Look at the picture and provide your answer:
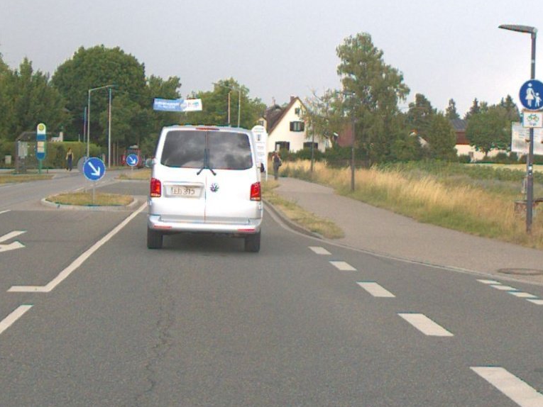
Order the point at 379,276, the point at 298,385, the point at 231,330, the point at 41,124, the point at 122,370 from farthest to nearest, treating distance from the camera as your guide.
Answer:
the point at 41,124, the point at 379,276, the point at 231,330, the point at 122,370, the point at 298,385

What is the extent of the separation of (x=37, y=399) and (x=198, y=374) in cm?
133

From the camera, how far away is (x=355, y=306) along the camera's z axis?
11859mm

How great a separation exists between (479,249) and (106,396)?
14.3 m

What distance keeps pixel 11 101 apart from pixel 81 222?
42.7 meters

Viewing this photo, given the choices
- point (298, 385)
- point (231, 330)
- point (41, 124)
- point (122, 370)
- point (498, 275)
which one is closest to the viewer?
point (298, 385)

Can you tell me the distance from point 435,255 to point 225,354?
10.6 m

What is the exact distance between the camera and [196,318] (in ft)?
35.2

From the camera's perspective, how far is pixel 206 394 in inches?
290

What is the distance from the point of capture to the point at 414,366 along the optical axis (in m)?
8.38

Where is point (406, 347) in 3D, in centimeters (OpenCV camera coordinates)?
(108, 110, 934)

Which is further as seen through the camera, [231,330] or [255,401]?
[231,330]

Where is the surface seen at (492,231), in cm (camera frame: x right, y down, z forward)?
(475, 57, 2495)

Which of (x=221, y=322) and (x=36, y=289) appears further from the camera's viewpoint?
(x=36, y=289)

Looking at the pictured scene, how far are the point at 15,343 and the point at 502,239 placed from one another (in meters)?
15.7

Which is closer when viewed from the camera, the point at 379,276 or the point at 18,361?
the point at 18,361

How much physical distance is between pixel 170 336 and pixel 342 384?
94.8 inches

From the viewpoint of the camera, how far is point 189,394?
735 cm

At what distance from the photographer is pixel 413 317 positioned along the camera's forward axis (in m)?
11.2

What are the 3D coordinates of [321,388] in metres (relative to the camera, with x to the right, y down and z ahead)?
(0.32, 1.15, 7.54)

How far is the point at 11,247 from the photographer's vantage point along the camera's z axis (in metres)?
18.1

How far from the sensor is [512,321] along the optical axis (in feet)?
36.5

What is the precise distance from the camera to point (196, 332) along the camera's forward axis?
32.7 feet
